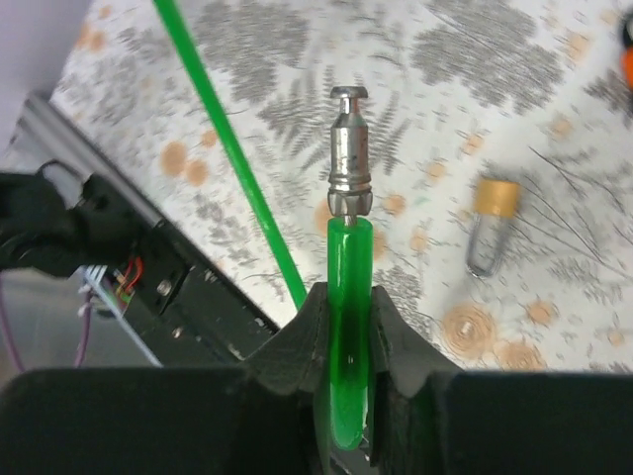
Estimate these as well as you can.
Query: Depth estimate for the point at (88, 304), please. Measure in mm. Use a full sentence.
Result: The range from the camera to the point at (88, 304) is 540 millimeters.
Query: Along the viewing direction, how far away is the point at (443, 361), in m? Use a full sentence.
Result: The point at (443, 361) is at a depth of 0.080 meters.
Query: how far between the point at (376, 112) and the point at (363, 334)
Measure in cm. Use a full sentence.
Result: The distance of the point at (376, 112) from the point at (363, 334) is about 28.4 centimeters.
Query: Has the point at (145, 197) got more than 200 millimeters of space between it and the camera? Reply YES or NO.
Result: YES.
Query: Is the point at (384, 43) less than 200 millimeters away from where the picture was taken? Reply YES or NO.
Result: NO.
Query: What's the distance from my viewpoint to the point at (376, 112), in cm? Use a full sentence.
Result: The depth of the point at (376, 112) is 36.5 centimeters.
